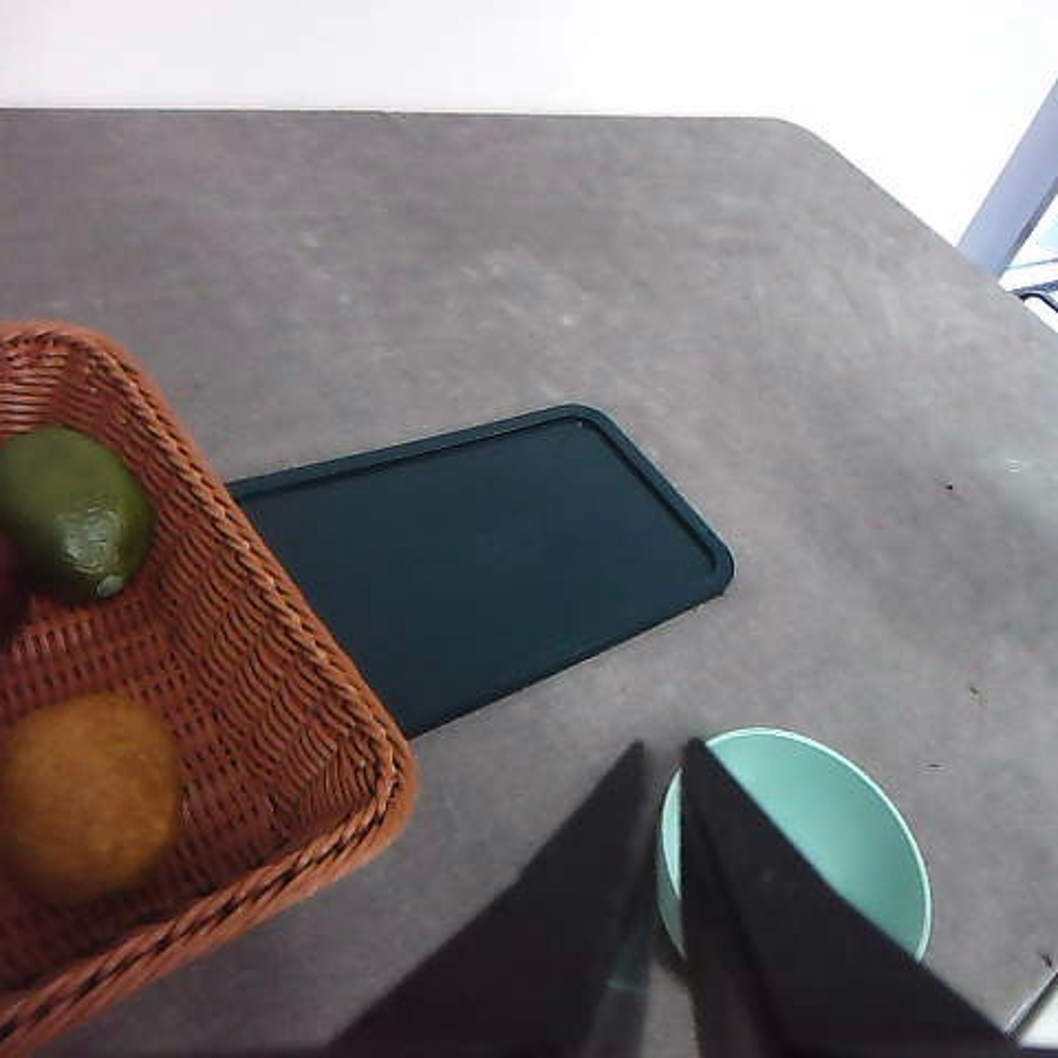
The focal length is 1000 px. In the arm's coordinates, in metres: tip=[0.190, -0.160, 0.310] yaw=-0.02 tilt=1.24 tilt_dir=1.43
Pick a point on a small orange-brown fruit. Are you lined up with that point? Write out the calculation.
Small orange-brown fruit: pixel (82, 790)
Spot straight below the gripper: below the image
Gap right in the image ≈ -0.125 m
Gap up in the image ≈ 0.119 m
Image right, in the arm's axes = (cos(yaw), sin(yaw)) = (cos(-0.02), sin(-0.02)) = (1.000, -0.020)
Image up, in the arm's axes = (-sin(yaw), cos(yaw)) = (0.020, 1.000)
Move = gap right × image right + gap up × image up = -0.125 × (1.000, -0.020) + 0.119 × (0.020, 1.000) = (-0.123, 0.121) m
Target = tip + move = (0.190, -0.160) + (-0.123, 0.121) = (0.067, -0.039) m
Length of the move = √((-0.123)² + 0.121²) = 0.173 m
Lined up (within 0.02 m)? 0.173 ≥ 0.02, so no
